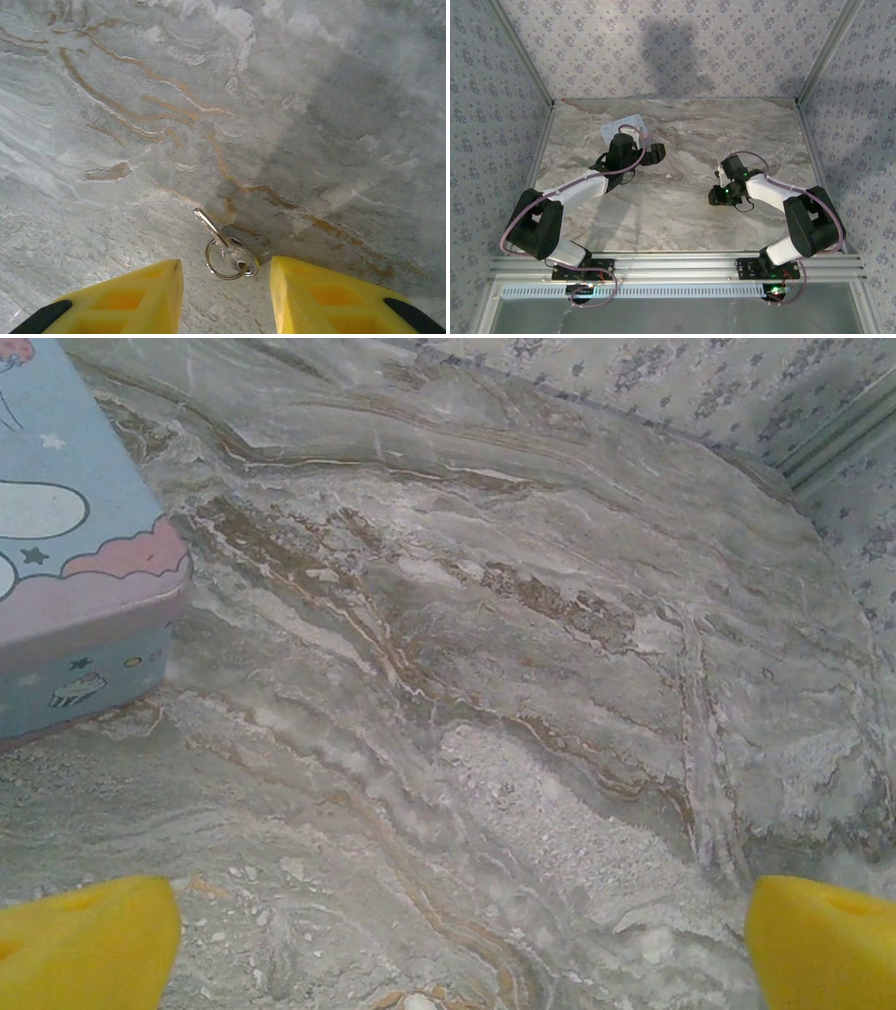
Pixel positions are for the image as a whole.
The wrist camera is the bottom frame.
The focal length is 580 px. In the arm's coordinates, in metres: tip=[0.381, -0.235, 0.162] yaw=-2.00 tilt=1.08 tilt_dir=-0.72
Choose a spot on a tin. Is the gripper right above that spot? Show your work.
Tin: at (54, 557)
Spot straight below the gripper: (264, 984)
Offset right in the image ≈ -0.090 m
Offset up in the image ≈ 0.093 m
Image right, in the arm's axes = (cos(yaw), sin(yaw)) = (cos(-2.00), sin(-2.00)) = (-0.416, -0.909)
Image up, in the arm's axes = (-sin(yaw), cos(yaw)) = (0.909, -0.416)
Move = offset right × image right + offset up × image up = -0.090 × (-0.416, -0.909) + 0.093 × (0.909, -0.416) = (0.122, 0.043) m
New position = tip + move = (0.381, -0.235) + (0.122, 0.043) = (0.503, -0.192) m
Length of the move = √(0.122² + 0.043²) = 0.129 m
Lined up (within 0.02 m)? 0.129 ≥ 0.02, so no
